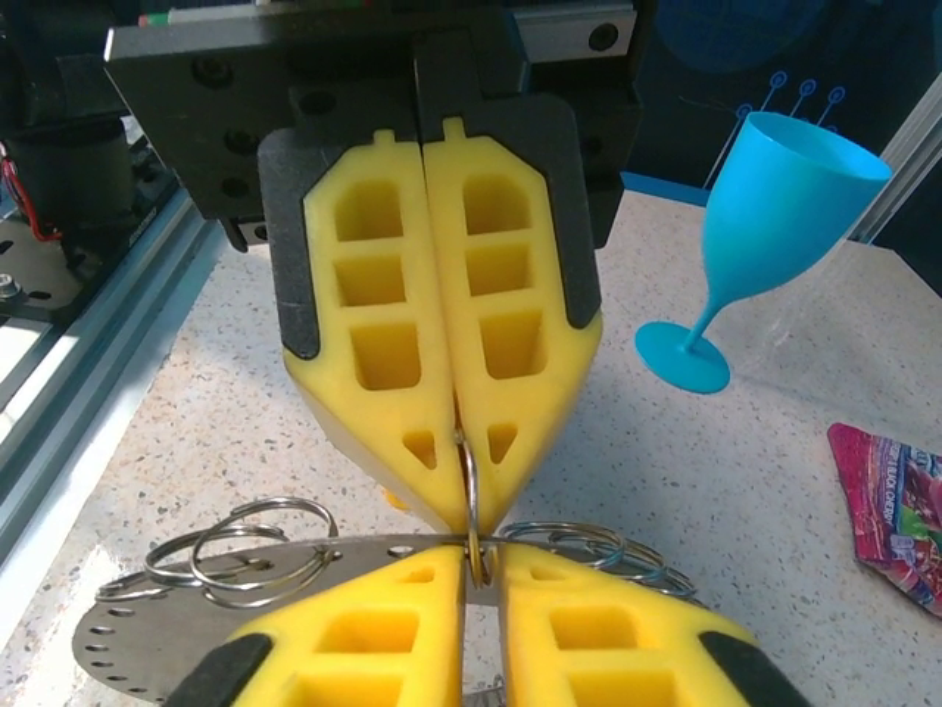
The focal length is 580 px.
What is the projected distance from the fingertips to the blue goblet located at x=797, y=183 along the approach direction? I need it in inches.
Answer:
9 in.
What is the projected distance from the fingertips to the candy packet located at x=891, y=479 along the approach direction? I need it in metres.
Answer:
0.21 m.
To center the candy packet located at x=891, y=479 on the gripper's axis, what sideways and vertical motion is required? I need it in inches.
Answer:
10 in to the right / 6 in down.
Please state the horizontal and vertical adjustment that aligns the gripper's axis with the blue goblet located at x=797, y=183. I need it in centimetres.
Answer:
17 cm to the right / 2 cm up.
